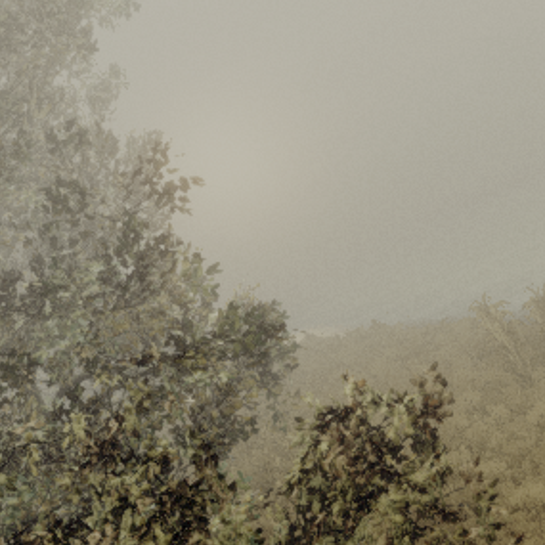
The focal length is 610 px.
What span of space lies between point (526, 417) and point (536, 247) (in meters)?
23.6

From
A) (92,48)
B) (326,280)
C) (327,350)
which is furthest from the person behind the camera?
(326,280)

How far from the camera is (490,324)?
1754cm

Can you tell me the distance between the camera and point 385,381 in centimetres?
1921

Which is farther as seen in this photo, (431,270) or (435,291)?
(431,270)

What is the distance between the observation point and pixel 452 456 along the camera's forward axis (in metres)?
12.4

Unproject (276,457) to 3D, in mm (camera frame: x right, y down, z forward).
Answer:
(-37, 4691, 16061)

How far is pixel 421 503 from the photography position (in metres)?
8.64

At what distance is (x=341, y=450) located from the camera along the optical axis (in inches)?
315

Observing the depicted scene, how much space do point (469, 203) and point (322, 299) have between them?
3443cm

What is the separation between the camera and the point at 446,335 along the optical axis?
22592 mm

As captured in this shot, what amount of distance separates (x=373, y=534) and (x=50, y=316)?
580 centimetres

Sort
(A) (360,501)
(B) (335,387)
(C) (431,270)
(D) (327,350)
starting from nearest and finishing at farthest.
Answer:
1. (A) (360,501)
2. (B) (335,387)
3. (D) (327,350)
4. (C) (431,270)

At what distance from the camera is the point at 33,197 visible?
9.45 m

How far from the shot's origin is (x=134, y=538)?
17.2 feet

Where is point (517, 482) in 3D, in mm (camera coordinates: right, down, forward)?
(3799, 3359, 10908)

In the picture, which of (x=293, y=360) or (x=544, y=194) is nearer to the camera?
(x=293, y=360)

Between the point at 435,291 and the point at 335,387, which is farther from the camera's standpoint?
the point at 435,291
